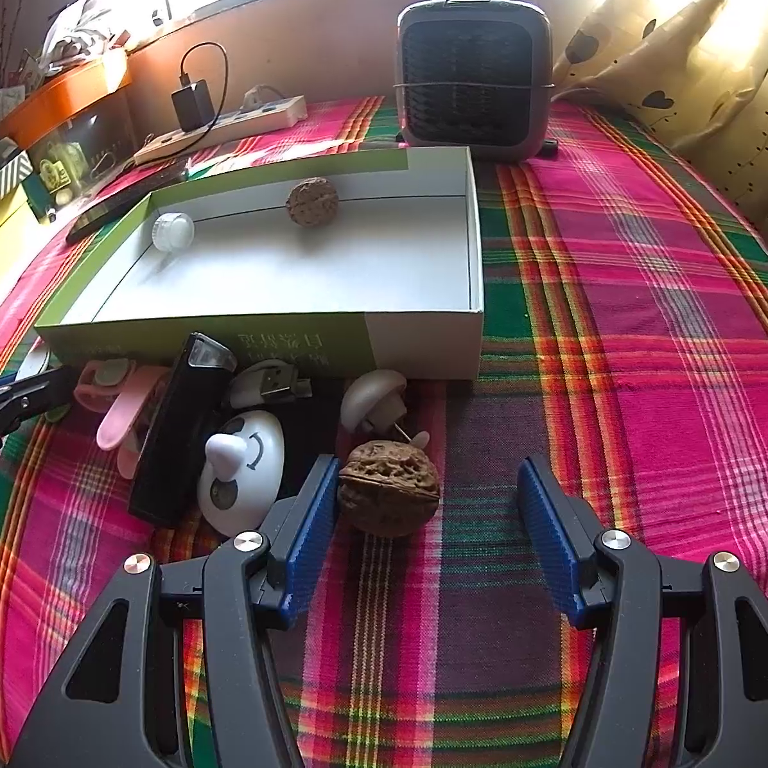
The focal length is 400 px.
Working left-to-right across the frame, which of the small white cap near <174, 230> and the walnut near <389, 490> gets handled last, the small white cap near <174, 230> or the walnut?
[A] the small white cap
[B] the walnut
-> [B]
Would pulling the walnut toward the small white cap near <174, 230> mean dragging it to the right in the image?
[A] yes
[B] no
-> [B]
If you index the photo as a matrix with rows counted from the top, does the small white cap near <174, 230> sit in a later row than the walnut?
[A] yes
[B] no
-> [B]
